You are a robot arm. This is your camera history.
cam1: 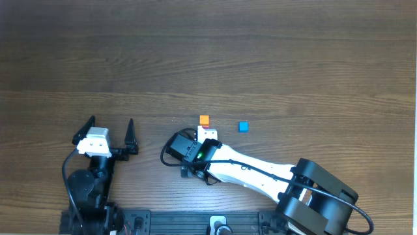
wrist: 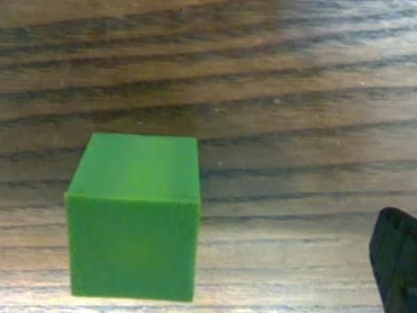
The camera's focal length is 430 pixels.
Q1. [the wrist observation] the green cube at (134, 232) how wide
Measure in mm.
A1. 25 millimetres

